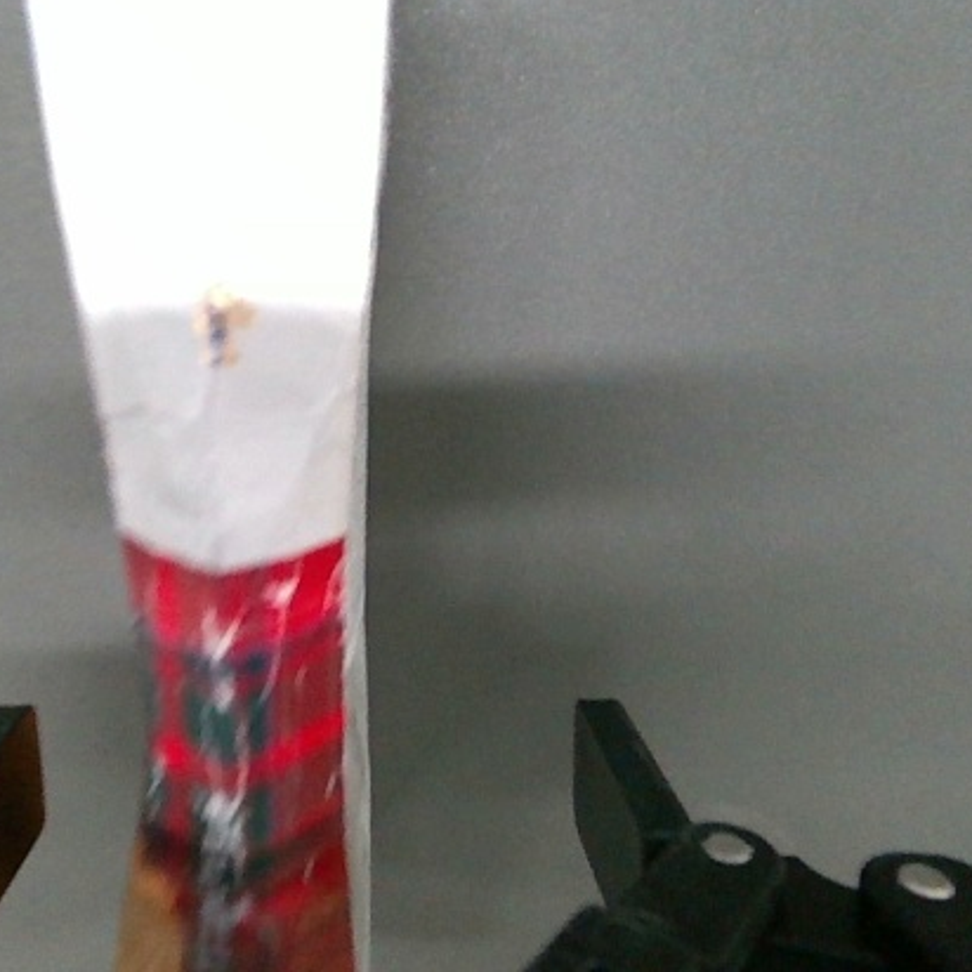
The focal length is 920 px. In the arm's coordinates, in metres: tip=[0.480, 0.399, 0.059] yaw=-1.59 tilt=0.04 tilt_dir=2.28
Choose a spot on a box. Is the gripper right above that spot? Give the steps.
Box: at (225, 194)
Where the gripper would land: (299, 711)
Gap right in the image ≈ -0.002 m
Gap up in the image ≈ 0.088 m
Image right, in the arm's axes = (cos(yaw), sin(yaw)) = (cos(-1.59), sin(-1.59)) = (-0.019, -1.000)
Image up, in the arm's axes = (-sin(yaw), cos(yaw)) = (1.000, -0.019)
Move = gap right · image right + gap up · image up = -0.002 · (-0.019, -1.000) + 0.088 · (1.000, -0.019) = (0.088, 0.000) m
Goal = tip + move = (0.480, 0.399) + (0.088, 0.000) = (0.568, 0.399) m
Distance to move = √(0.088² + 0.000²) = 0.088 m
Lined up (within 0.02 m)? 0.088 ≥ 0.02, so no
